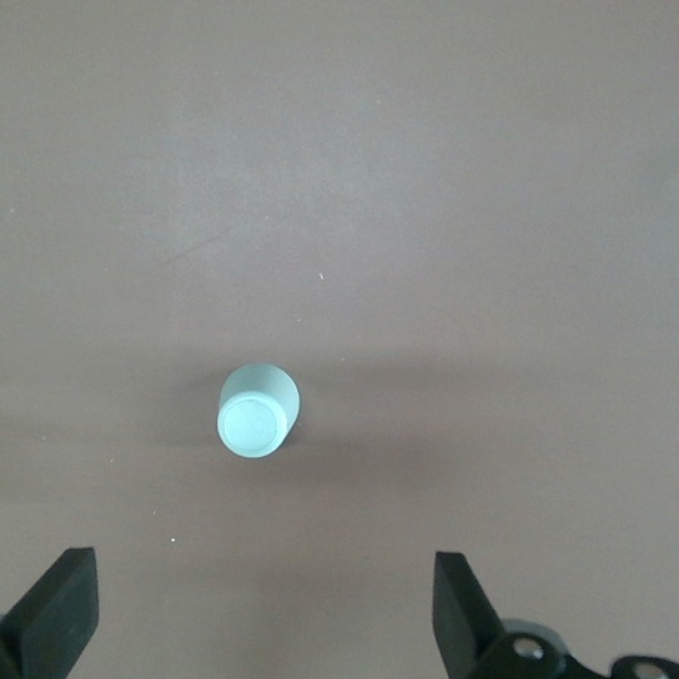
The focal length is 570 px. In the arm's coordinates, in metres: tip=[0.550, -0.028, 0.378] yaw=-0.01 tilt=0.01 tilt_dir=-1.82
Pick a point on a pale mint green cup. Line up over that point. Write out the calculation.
Pale mint green cup: at (258, 413)
Spot straight below the gripper: (296, 368)
Offset right in the image ≈ -0.029 m
Offset up in the image ≈ -0.023 m
Image right, in the arm's axes = (cos(yaw), sin(yaw)) = (cos(-0.01), sin(-0.01)) = (1.000, -0.010)
Image up, in the arm's axes = (-sin(yaw), cos(yaw)) = (0.010, 1.000)
Move = offset right × image right + offset up × image up = -0.029 × (1.000, -0.010) + (-0.023) × (0.010, 1.000) = (-0.029, -0.023) m
Target = tip + move = (0.550, -0.028) + (-0.029, -0.023) = (0.521, -0.051) m
Distance to move = √((-0.029)² + (-0.023)²) = 0.037 m
Lined up before the move (within 0.02 m)? 0.037 ≥ 0.02, so no
